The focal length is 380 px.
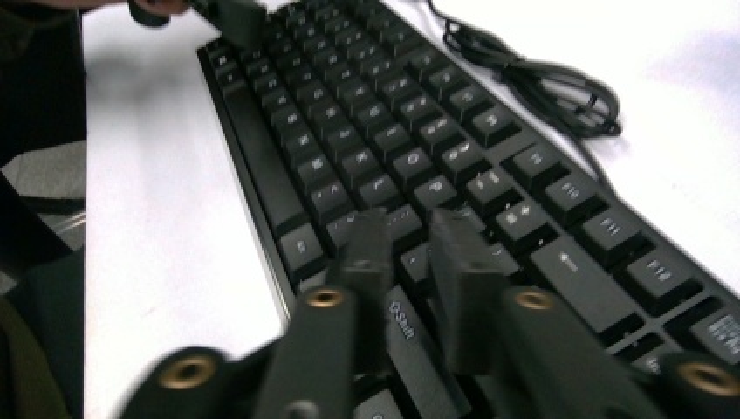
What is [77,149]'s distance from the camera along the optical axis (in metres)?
1.367

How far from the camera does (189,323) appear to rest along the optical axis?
16.5cm

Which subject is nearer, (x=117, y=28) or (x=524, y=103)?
(x=524, y=103)

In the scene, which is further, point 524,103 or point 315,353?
point 524,103

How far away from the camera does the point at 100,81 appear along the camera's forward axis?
307mm

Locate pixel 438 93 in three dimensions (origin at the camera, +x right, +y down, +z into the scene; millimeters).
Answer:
(34, -57, 187)

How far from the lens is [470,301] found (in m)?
0.074

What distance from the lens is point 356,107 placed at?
194mm

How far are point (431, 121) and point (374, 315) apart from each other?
12.7 centimetres

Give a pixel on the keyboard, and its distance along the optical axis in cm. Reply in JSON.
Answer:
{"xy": [393, 149], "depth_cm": 17.2}

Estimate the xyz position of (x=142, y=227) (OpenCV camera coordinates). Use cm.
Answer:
(-12.3, 1.0, 20.4)

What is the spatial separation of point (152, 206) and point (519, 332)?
211mm

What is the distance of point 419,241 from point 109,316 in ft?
0.487

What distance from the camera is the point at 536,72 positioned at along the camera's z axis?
0.650 feet

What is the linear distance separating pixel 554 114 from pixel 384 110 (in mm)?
82

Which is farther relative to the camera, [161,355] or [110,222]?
[110,222]

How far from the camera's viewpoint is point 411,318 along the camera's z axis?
128 mm

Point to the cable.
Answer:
[533,79]

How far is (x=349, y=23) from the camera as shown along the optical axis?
9.50 inches
